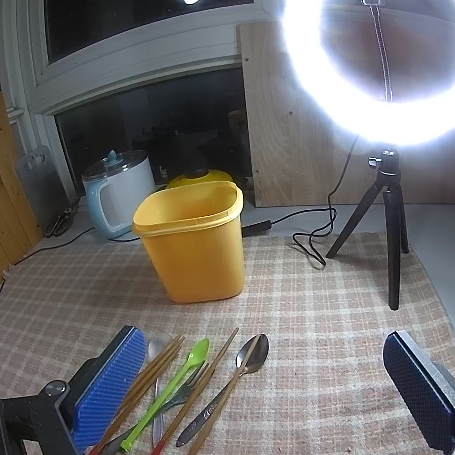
| the yellow plastic tub @ (188,228) width across (centimetres) | 12.5 |
| the black tripod @ (388,165) to the metal spoon @ (258,355) straight line (centimetres) | 28.5 |
